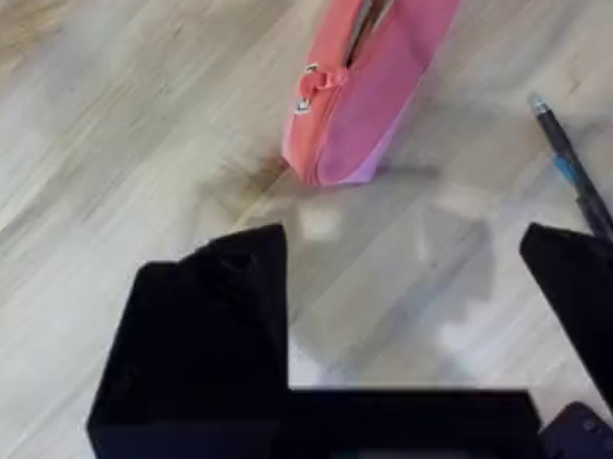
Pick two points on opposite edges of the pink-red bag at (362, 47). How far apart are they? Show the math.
True size ≈ 7.8 cm
Edge pixels: (319, 30), (423, 71)
Apparent size = √((423 − 319)² + (71 − 30)²) = 112 px
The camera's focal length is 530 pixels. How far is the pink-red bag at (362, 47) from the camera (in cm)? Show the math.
Depth = focal length × true size ÷ apparent size = 530 × 7.8 ÷ 112 = 36.9 cm
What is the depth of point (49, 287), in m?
0.445
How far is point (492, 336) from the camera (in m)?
0.423
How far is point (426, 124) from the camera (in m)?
0.431
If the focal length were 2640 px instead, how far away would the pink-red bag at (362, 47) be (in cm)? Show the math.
Depth = focal length × true size ÷ apparent size = 2640 × 7.8 ÷ 112 = 183.9 cm
